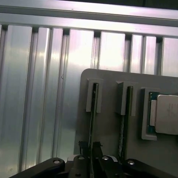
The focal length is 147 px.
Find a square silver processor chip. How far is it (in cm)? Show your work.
Position in the image: (172, 114)
Endpoints: (171, 134), (174, 95)
Size in the image = √((174 − 171)² + (134 − 95)²) = 39 px
Real size ≈ 4.2 cm
Depth = focal length × real size ÷ size in the image = 147 × 4.2 ÷ 39 = 15.8 cm
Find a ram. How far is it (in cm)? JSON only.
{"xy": [92, 107], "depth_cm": 15.2}
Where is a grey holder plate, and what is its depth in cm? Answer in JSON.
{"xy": [108, 148], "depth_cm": 17.0}
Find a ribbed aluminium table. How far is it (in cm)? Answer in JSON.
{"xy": [19, 93], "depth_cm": 18.3}
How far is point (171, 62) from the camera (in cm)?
18.2
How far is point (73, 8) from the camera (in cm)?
18.6
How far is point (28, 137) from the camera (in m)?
0.181
